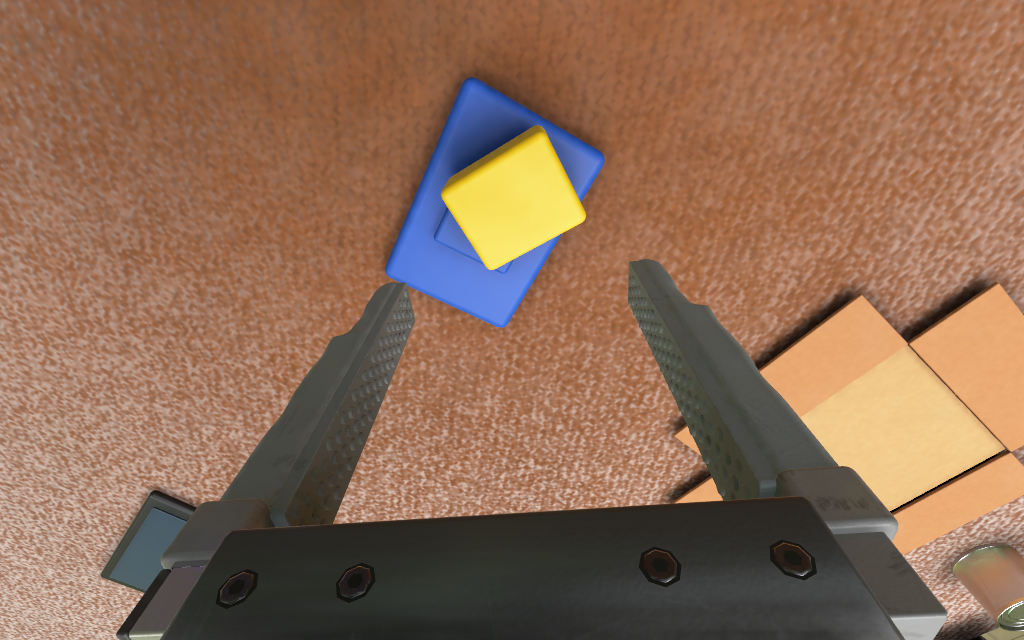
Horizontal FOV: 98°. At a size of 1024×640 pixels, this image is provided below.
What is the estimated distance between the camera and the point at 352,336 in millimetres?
131

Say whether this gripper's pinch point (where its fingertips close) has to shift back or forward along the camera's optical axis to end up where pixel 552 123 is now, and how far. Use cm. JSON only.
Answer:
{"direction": "forward", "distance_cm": 8.0}

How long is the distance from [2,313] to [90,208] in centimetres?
12.2

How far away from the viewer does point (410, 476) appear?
393mm

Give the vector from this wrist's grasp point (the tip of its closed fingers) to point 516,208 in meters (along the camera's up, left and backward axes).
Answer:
(0.045, 0.000, -0.057)

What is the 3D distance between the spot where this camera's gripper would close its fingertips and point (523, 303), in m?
0.142

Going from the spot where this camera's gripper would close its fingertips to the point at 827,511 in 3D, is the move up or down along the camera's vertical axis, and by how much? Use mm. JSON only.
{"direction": "down", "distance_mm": 39}

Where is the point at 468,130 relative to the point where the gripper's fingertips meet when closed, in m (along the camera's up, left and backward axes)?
(0.093, 0.026, -0.078)

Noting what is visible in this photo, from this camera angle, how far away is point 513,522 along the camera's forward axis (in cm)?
6.0

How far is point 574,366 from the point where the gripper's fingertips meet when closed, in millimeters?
179

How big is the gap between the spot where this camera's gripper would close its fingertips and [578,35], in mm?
157

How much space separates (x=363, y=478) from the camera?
15.54 inches

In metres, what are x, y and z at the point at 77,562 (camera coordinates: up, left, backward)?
(-0.247, 0.442, -0.457)

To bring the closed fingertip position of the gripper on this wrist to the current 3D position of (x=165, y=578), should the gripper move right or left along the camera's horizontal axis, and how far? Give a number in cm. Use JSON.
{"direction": "left", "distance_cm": 5.5}

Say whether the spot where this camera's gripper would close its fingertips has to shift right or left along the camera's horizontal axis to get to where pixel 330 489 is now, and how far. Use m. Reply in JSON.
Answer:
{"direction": "left", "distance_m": 0.041}

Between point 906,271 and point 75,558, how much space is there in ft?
2.524

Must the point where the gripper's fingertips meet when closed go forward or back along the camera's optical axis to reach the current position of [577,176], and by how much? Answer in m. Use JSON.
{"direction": "forward", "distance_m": 0.089}

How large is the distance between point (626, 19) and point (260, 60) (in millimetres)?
195

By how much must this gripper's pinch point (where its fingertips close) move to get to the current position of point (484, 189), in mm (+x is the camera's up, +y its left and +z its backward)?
(54, 16, -53)

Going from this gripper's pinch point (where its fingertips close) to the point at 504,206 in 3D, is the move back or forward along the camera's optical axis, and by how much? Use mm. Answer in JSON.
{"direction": "forward", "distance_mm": 57}
